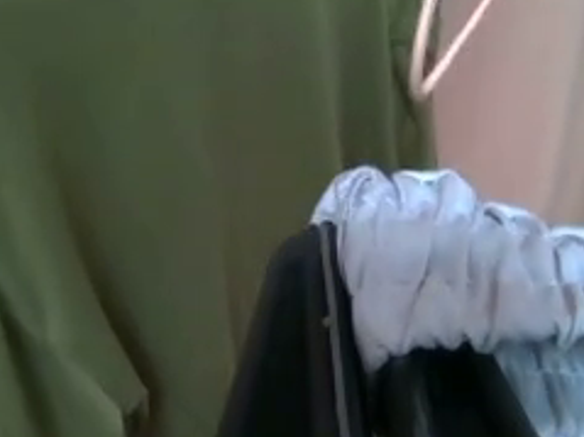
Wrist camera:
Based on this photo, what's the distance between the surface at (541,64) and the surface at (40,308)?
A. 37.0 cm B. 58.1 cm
B. 58.1 cm

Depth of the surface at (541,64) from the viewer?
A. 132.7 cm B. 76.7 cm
B. 76.7 cm

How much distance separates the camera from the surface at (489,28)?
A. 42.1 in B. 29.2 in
B. 29.2 in

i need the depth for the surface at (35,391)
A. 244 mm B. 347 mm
B. 347 mm

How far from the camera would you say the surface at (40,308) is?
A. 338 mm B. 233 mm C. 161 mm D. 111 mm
A. 338 mm

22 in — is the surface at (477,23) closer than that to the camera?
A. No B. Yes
A. No

